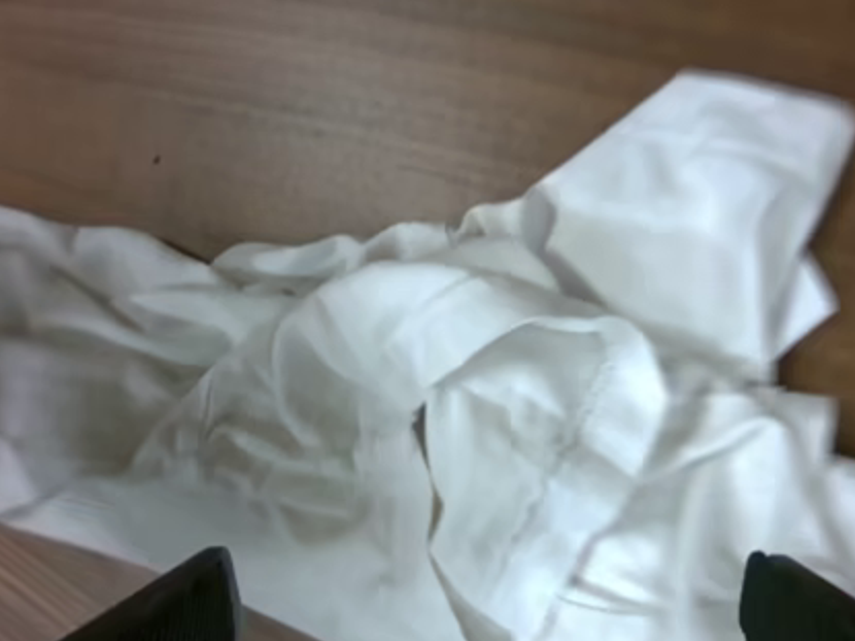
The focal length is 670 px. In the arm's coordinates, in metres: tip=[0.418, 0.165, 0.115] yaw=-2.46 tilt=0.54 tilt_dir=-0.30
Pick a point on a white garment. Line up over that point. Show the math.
White garment: pixel (151, 402)
Spot straight below the gripper: (614, 467)
Offset right in the picture: about -0.165 m
Offset up in the picture: about 0.013 m
Picture right, in the arm's axes = (cos(yaw), sin(yaw)) = (cos(-2.46), sin(-2.46)) = (-0.777, -0.630)
Picture up, in the arm's axes = (-sin(yaw), cos(yaw)) = (0.630, -0.777)
Move = offset right * picture right + offset up * picture up = -0.165 * (-0.777, -0.630) + 0.013 * (0.630, -0.777) = (0.136, 0.094) m
New position = tip + move = (0.418, 0.165) + (0.136, 0.094) = (0.554, 0.259) m
Length of the move = sqrt(0.136^2 + 0.094^2) = 0.165 m
Already lined up (within 0.02 m)? 0.165 >= 0.02, so no
